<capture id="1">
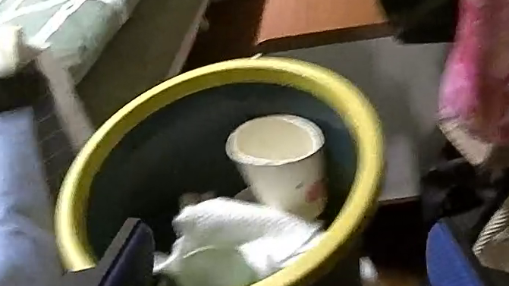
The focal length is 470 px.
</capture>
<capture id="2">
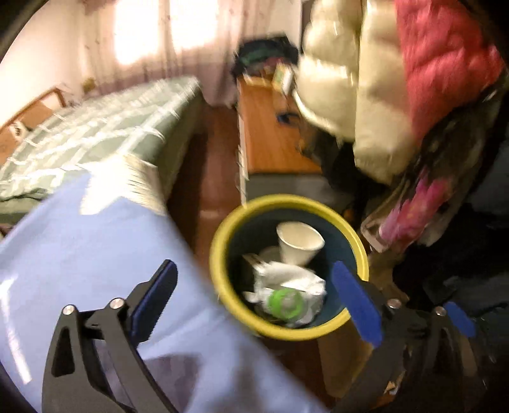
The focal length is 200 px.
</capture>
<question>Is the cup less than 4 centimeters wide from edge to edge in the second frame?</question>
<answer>No</answer>
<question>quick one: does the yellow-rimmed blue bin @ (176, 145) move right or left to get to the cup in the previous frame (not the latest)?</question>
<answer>Right</answer>
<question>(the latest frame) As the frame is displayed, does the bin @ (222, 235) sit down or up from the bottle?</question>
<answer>Up</answer>
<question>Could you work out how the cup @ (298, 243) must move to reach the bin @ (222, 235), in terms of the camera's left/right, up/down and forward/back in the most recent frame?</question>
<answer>12.5 centimeters left; 2.3 centimeters up; 5.9 centimeters back</answer>
